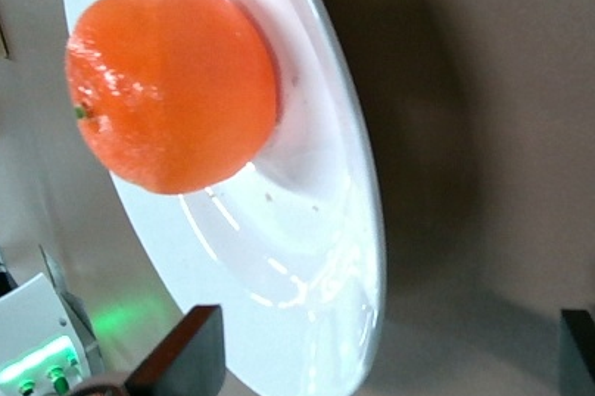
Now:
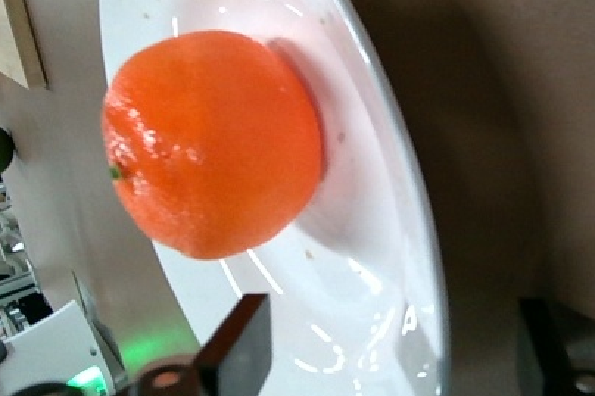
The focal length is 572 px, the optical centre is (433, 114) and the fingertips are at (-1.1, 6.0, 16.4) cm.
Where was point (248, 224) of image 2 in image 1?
[207, 158]
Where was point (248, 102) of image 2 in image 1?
[205, 44]
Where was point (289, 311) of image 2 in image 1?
[248, 246]
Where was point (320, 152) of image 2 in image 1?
[275, 95]
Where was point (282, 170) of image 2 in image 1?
[238, 108]
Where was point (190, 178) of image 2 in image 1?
[151, 113]
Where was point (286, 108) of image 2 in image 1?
[241, 51]
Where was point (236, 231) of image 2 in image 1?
[196, 165]
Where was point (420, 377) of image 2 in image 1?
[363, 309]
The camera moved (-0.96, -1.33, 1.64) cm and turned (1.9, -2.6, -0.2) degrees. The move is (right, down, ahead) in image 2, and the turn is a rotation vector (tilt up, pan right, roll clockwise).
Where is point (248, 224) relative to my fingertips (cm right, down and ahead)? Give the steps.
Match in image 1: (207, 158)
Lens distortion: small
Corrected for the turn = (207, 158) rotated by (-1.9, 2.6, 0.2) degrees = (236, 176)
Shift in y = 176 − 224 = -48 px
Pixels from centre = 176 − 114 = 62 px
Depth = (focal length × move down − pixels from centre × move ahead) / shift = (572 × (-1.33) − 62 × 1.64) / (-48) = (-760.76 − 101.68) / (-48) = -862.44 / (-48) = 18.0 cm
Right of the camera = (x − centre x) × depth / focal length = (248 − 433) × 18.0 / 572 = -5.8 cm
Down from the camera = (y − centre y) × depth / focal length = (224 − 114) × 18.0 / 572 = 3.5 cm
From the fingertips = (right, down, depth) − fingertips = (-5.8, 3.5, 18.0) − (-1.1, 6.0, 16.4) = (-4.7, -2.5, 1.6) cm
If I closed now, would that point be between the fingertips? no
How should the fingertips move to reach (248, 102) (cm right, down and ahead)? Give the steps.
Match in image 1: (205, 44)
Lens distortion: small
Corrected for the turn = (205, 44) rotated by (-1.9, 2.6, 0.2) degrees = (236, 63)
Shift in y = 63 − 102 = -39 px
Pixels from centre = 63 − 114 = -51 px
Depth = (focal length × move down − pixels from centre × move ahead) / shift = (572 × (-1.33) − (-51) × 1.64) / (-39) = (-760.76 − (-83.64)) / (-39) = -677.12 / (-39) = 17.4 cm
Right of the camera = (x − centre x) × depth / focal length = (248 − 433) × 17.4 / 572 = -5.6 cm
Down from the camera = (y − centre y) × depth / focal length = (102 − 114) × 17.4 / 572 = -0.4 cm
From the fingertips = (right, down, depth) − fingertips = (-5.6, -0.4, 17.4) − (-1.1, 6.0, 16.4) = (-4.5, -6.4, 1.0) cm
If I closed now, would that point be between the fingertips? no
